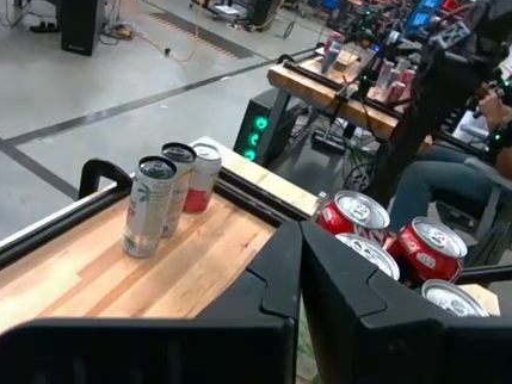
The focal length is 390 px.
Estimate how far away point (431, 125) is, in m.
0.581
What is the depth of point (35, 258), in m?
0.543
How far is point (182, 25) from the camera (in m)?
5.283
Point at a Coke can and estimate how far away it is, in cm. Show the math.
Pixel: (352, 215)
Opposite edges: (324, 208), (388, 223)
Size in the image = √((388 − 324)² + (223 − 208)²) = 66 px
Physical size ≈ 6.1 cm
Depth = focal length × physical size ÷ size in the image = 390 × 6.1 ÷ 66 = 36.0 cm
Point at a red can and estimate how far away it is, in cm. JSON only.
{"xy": [429, 248], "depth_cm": 34.4}
